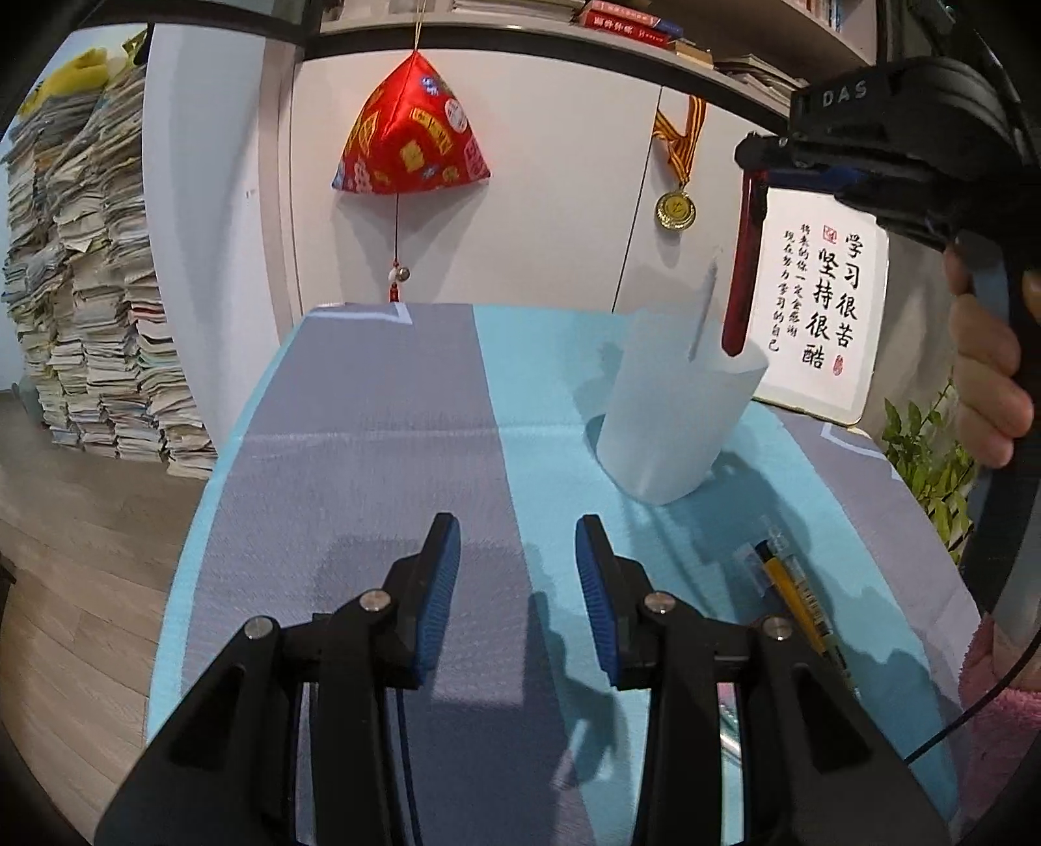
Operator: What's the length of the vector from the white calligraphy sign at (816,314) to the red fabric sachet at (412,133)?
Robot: 43.6cm
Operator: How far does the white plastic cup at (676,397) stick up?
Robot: 9.4cm
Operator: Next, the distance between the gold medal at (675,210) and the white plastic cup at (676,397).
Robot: 49.4cm
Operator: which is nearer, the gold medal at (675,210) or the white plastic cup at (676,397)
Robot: The white plastic cup
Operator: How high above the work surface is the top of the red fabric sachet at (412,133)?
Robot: 22.7cm
